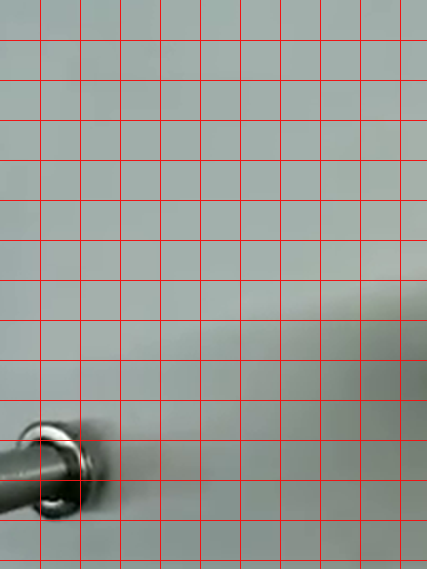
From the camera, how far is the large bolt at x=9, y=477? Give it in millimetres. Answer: 117
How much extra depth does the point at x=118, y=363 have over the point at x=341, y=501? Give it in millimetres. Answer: 38
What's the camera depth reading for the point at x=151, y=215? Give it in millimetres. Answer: 171
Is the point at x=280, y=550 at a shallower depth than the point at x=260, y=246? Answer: yes
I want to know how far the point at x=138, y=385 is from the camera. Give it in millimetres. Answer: 157
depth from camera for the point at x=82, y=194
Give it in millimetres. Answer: 187
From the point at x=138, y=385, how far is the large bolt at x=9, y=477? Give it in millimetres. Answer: 57
